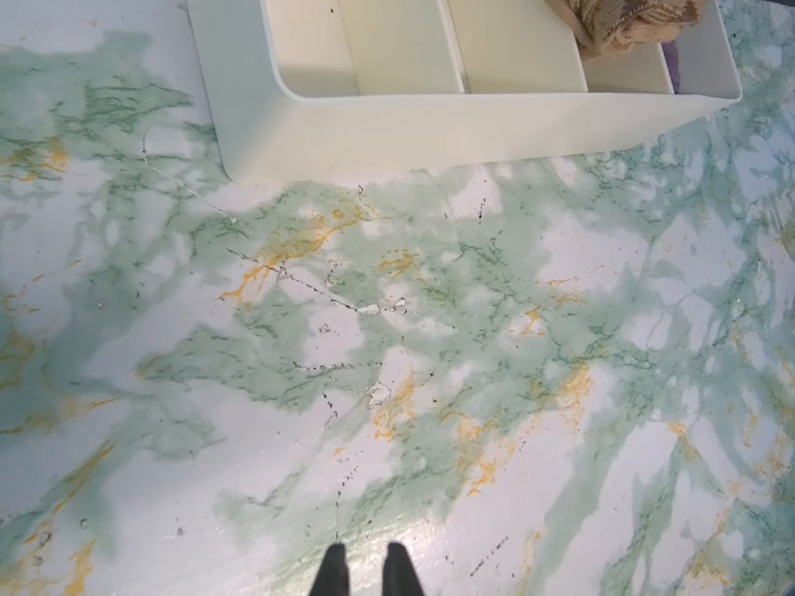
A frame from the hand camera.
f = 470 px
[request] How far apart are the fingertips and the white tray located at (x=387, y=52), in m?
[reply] Estimated at 0.190 m.
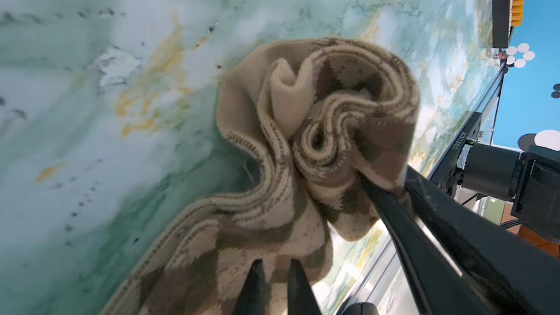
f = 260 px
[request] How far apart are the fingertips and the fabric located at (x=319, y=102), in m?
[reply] Estimated at 0.060 m.
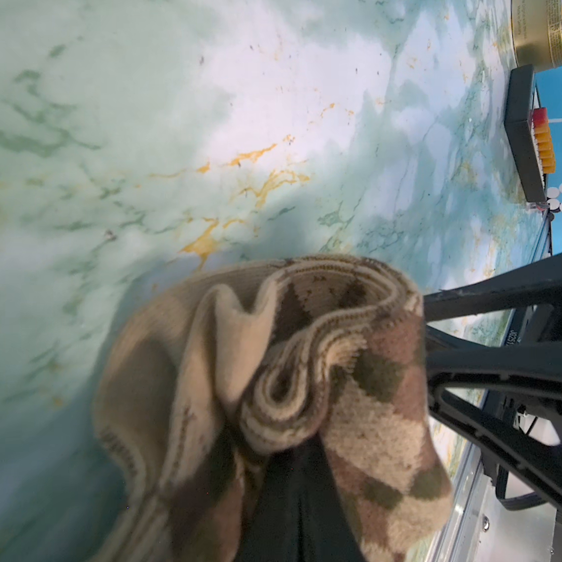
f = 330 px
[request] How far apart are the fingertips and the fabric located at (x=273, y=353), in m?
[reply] Estimated at 0.031 m.
